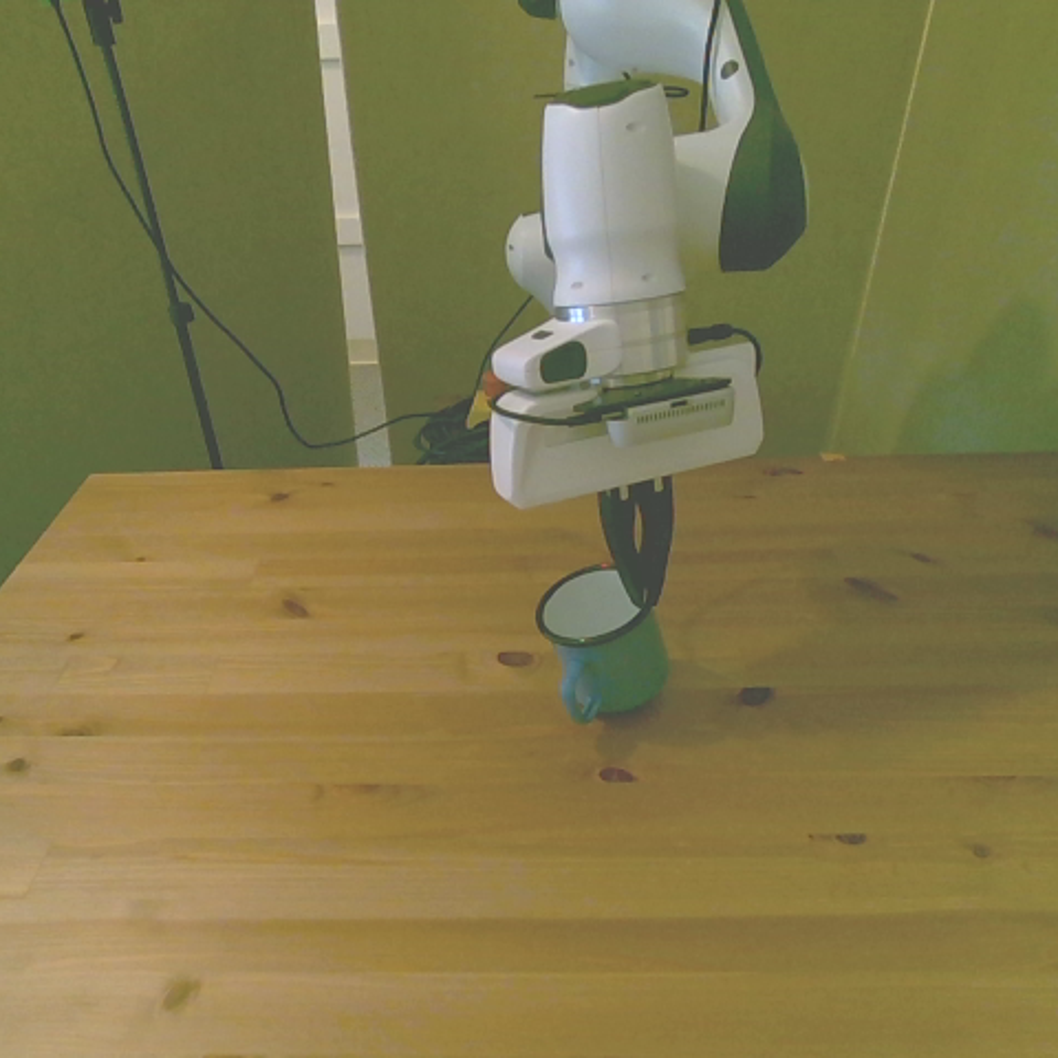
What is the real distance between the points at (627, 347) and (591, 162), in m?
0.11
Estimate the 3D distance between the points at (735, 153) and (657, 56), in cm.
17.8
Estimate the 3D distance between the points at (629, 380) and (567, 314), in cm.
5.9
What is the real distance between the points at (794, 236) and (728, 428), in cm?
13.8
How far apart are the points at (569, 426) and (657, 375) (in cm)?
6.7
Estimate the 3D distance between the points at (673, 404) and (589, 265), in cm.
11.6
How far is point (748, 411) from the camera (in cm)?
61.3
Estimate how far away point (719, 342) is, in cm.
60.9
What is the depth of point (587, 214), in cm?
52.7
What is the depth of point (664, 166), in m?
0.52
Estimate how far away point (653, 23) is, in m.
0.67
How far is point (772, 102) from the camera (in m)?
0.60
